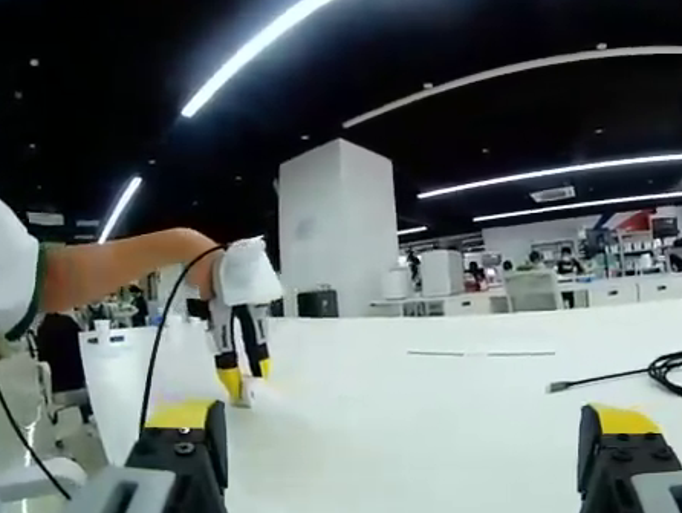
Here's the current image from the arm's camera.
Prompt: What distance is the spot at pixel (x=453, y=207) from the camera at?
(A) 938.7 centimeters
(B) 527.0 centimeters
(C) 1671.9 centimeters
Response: (B)

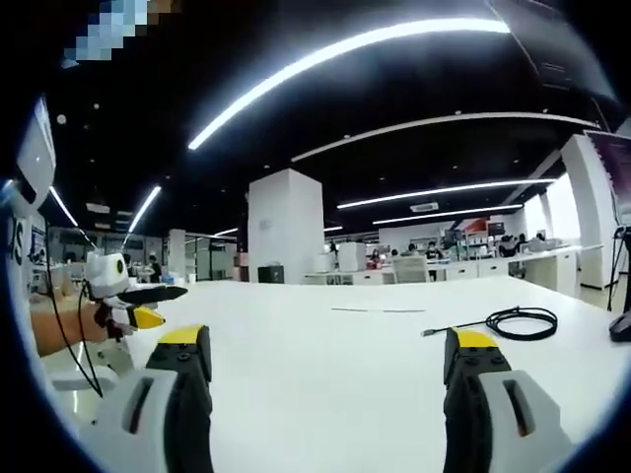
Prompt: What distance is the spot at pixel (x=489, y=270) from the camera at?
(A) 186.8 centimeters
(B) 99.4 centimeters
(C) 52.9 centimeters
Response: (A)

